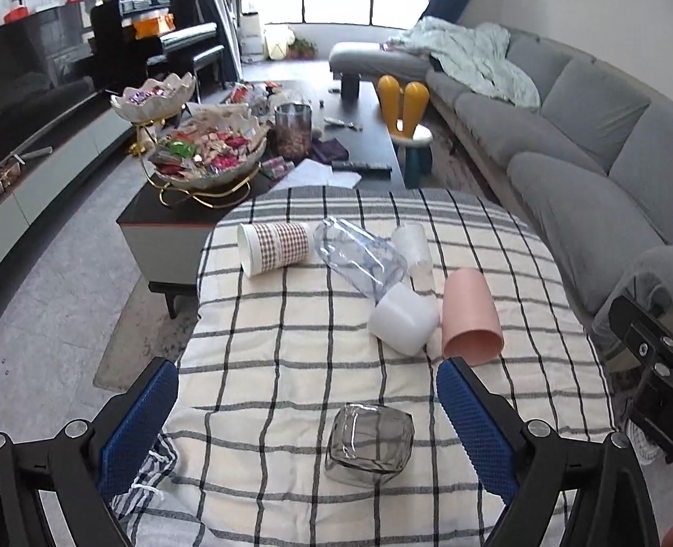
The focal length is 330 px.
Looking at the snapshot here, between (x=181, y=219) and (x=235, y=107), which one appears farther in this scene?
(x=235, y=107)

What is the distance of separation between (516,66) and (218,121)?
82.62 inches

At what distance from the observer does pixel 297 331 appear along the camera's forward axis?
39.2 cm

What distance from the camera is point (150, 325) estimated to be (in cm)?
93.8

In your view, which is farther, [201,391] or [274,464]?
[201,391]

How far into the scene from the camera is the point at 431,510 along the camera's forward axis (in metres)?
0.25

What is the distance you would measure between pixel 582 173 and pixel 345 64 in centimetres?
188.3

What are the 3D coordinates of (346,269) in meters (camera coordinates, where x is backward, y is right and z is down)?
(-0.418, 0.013, -0.005)

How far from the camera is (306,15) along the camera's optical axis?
352.5 centimetres

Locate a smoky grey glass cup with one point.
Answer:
[369, 437]

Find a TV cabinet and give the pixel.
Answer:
[15, 205]

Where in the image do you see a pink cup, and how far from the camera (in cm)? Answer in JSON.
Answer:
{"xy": [470, 318], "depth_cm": 33.9}

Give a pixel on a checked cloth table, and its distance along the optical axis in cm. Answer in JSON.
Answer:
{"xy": [290, 388], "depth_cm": 34.1}

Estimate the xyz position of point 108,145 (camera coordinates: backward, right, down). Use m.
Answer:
(-1.529, -1.352, -0.774)

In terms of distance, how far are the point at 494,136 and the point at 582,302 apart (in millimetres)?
818

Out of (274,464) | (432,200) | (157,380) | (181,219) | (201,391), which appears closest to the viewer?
(157,380)

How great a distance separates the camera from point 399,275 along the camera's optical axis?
39.9 cm

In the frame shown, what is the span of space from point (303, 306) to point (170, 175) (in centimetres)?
46.0

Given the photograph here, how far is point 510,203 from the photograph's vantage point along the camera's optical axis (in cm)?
115.5

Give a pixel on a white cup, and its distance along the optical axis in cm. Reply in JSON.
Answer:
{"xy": [405, 320], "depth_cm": 34.8}

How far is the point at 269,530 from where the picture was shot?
0.23 metres

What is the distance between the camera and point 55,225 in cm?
126.4

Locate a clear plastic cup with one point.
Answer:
(360, 258)
